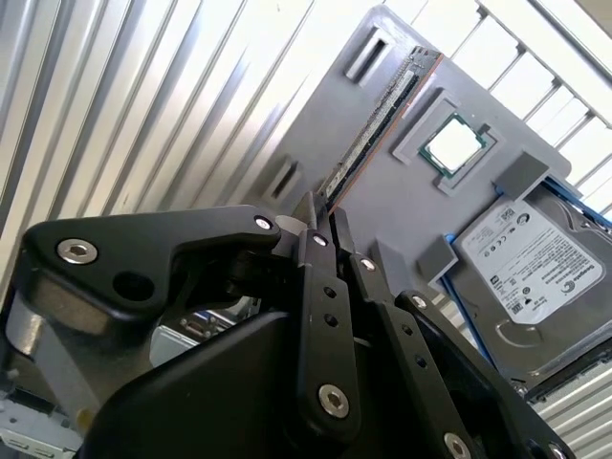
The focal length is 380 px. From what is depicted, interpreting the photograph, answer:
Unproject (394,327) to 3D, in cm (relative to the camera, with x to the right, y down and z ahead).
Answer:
(2.1, 2.3, 8.9)

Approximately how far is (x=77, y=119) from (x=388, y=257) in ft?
0.91

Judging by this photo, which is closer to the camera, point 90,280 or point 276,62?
point 90,280

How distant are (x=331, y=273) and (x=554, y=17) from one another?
27.6 cm

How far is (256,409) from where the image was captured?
6.2 cm

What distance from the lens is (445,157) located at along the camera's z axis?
28.9 cm

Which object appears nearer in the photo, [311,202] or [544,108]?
[311,202]

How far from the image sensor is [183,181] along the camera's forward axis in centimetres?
32.3

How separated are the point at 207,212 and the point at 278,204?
222mm

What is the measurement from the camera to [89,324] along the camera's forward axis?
2.44 inches

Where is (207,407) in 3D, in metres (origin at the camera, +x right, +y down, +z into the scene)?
(-0.015, 0.028, 0.058)

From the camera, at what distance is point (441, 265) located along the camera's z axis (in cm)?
31.1

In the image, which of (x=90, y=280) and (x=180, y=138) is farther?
(x=180, y=138)

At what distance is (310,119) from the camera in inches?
11.45

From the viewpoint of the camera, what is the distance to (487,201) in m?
0.32

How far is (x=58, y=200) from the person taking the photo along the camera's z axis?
336 millimetres

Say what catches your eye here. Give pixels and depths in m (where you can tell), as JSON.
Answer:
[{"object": "ram", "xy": [375, 122]}, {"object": "processor chip", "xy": [457, 145], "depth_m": 0.285}, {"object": "tray", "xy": [382, 210], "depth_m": 0.323}]

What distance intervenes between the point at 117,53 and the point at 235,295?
0.26 metres
